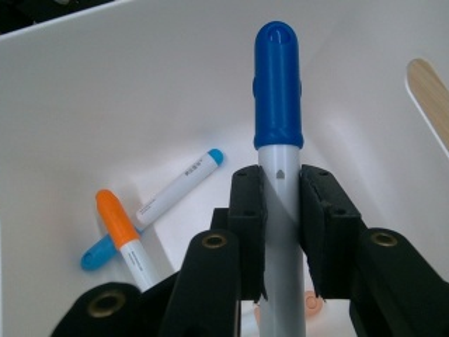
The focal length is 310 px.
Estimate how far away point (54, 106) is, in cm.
17.7
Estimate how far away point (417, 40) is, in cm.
16.3
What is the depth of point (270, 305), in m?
0.096
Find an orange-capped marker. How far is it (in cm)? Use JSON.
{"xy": [110, 208], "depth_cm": 22.2}
